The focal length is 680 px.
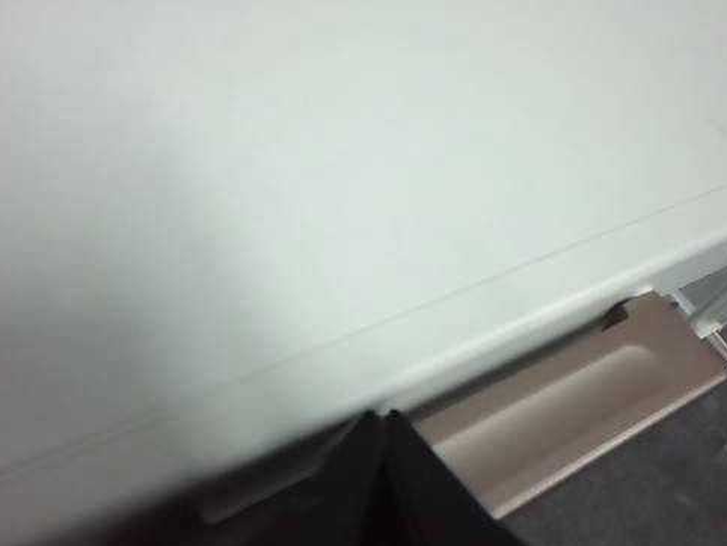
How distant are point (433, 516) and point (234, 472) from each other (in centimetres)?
4.2

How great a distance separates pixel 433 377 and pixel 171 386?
0.047 m

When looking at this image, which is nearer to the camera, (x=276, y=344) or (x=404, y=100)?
(x=276, y=344)

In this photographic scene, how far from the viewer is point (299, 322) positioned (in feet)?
0.413

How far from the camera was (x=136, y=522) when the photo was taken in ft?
0.359

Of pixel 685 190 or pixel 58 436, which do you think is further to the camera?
pixel 685 190

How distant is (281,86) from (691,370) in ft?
0.376

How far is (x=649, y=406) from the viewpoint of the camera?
145 millimetres

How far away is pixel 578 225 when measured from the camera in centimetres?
15.5

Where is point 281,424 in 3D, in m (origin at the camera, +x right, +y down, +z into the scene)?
(-0.014, 0.025, 0.114)

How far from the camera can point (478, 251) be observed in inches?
5.68

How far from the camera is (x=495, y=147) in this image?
16.5cm

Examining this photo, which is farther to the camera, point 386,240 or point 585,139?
point 585,139

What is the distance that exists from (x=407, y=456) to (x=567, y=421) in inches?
2.08

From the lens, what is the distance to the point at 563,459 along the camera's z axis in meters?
0.134

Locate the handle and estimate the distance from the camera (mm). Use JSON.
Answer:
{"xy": [569, 407], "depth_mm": 142}

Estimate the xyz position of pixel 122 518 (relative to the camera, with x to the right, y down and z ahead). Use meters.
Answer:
(-0.036, 0.037, 0.106)

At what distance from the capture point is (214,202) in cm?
13.8
